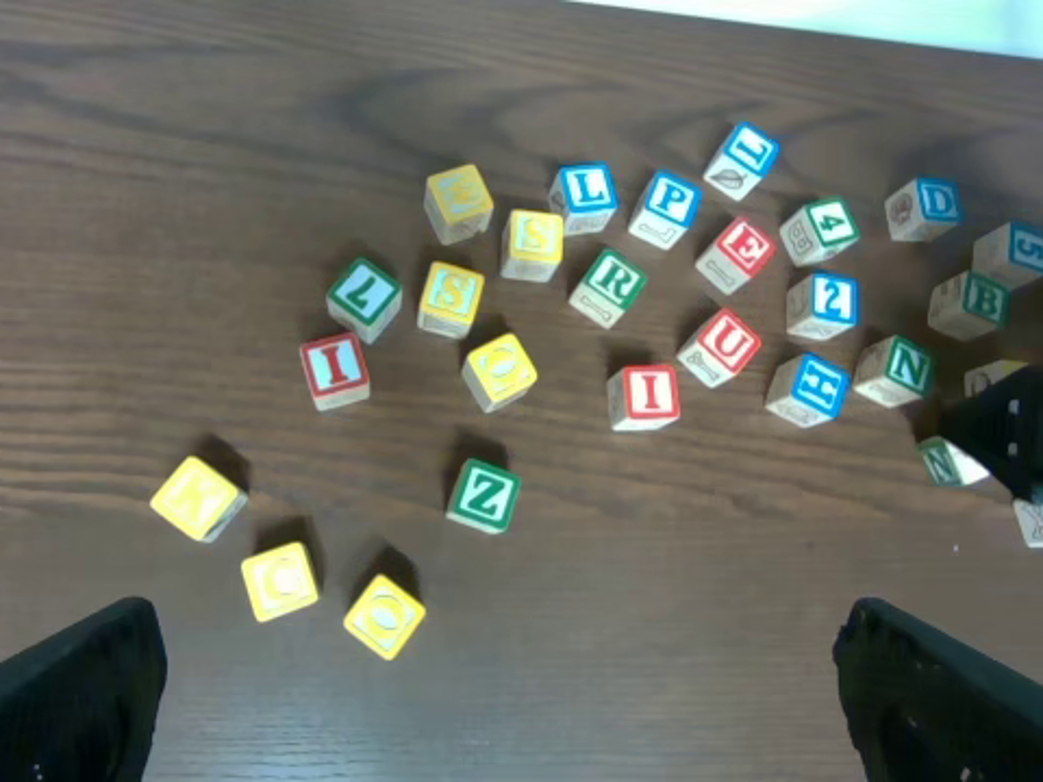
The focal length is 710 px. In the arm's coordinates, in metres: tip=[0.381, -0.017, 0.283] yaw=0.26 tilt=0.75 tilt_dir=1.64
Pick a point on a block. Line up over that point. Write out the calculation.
Block: at (385, 617)
Spot straight below the gripper: (396, 607)
Error right in the image: about -0.005 m
Error up in the image: about -0.005 m
Image right, in the arm's axes = (cos(yaw), sin(yaw)) = (cos(0.26), sin(0.26)) = (0.966, 0.257)
Image up, in the arm's axes = (-sin(yaw), cos(yaw)) = (-0.257, 0.966)
Move = error right * image right + error up * image up = -0.005 * (0.966, 0.257) + (-0.005) * (-0.257, 0.966) = (-0.004, -0.006) m
New position = tip + move = (0.381, -0.017) + (-0.004, -0.006) = (0.377, -0.023) m
Distance to move = sqrt((-0.004)^2 + (-0.006)^2) = 0.007 m
Lined up before moving (within 0.02 m)? 0.007 < 0.02, so yes
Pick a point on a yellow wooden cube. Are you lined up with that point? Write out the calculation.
Yellow wooden cube: at (279, 576)
Spot straight below the gripper: (396, 607)
Error right in the image: about -0.056 m
Error up in the image: about 0.014 m
Image right, in the arm's axes = (cos(yaw), sin(yaw)) = (cos(0.26), sin(0.26)) = (0.966, 0.257)
Image up, in the arm's axes = (-sin(yaw), cos(yaw)) = (-0.257, 0.966)
Move = error right * image right + error up * image up = -0.056 * (0.966, 0.257) + 0.014 * (-0.257, 0.966) = (-0.058, -0.001) m
New position = tip + move = (0.381, -0.017) + (-0.058, -0.001) = (0.323, -0.018) m
Distance to move = sqrt((-0.058)^2 + (-0.001)^2) = 0.058 m
Lined up (within 0.02 m)? 0.058 >= 0.02, so no
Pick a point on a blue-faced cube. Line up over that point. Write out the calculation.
Blue-faced cube: at (583, 198)
Spot straight below the gripper: (396, 607)
Error right in the image: about 0.097 m
Error up in the image: about 0.229 m
Image right, in the arm's axes = (cos(yaw), sin(yaw)) = (cos(0.26), sin(0.26)) = (0.966, 0.257)
Image up, in the arm's axes = (-sin(yaw), cos(yaw)) = (-0.257, 0.966)
Move = error right * image right + error up * image up = 0.097 * (0.966, 0.257) + 0.229 * (-0.257, 0.966) = (0.035, 0.246) m
New position = tip + move = (0.381, -0.017) + (0.035, 0.246) = (0.416, 0.229) m
Distance to move = sqrt(0.035^2 + 0.246^2) = 0.248 m
Lined up before moving (within 0.02 m)? 0.248 >= 0.02, so no
